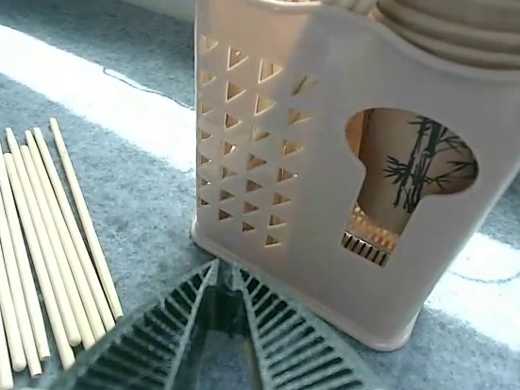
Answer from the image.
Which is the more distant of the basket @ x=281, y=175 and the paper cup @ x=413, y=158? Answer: The basket.
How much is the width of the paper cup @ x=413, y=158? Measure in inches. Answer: 1.6 inches.
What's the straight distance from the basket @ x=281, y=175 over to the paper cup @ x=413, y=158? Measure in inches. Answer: 2.3 inches.
